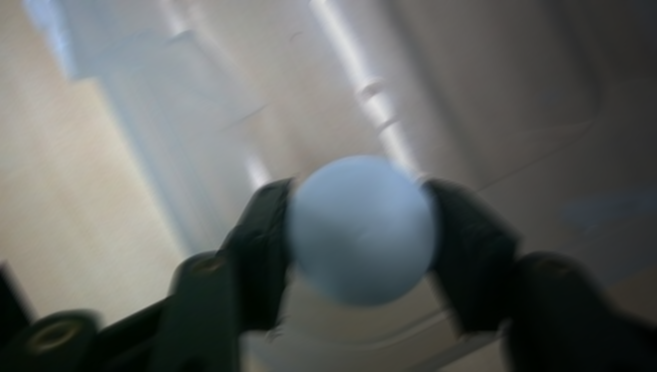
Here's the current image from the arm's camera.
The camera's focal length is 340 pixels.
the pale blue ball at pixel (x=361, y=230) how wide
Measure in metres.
0.036

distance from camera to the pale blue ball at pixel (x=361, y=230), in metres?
0.076

